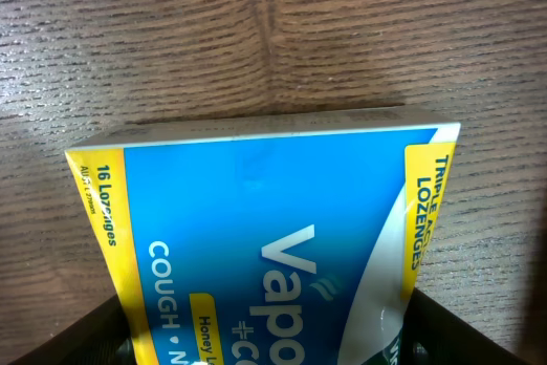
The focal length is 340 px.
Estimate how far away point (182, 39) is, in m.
0.087
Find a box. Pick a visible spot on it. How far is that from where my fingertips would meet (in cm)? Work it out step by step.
Where the fingertips would meet: at (279, 300), depth ~ 9.5 cm
Box: at (263, 214), depth ~ 7.1 cm
Ahead = object depth - fingertip depth = 7.1 - 9.5 = -2.4 cm
Right of the fingertips ~ -0.3 cm
Down from the fingertips ~ -2.7 cm
Straight-line distance = sqrt(ahead**2 + right**2 + down**2) = sqrt((-2.4)**2 + (-0.3)**2 + (-2.7)**2) = 3.6 cm
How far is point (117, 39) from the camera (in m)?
0.087
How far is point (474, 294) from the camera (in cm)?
11.6
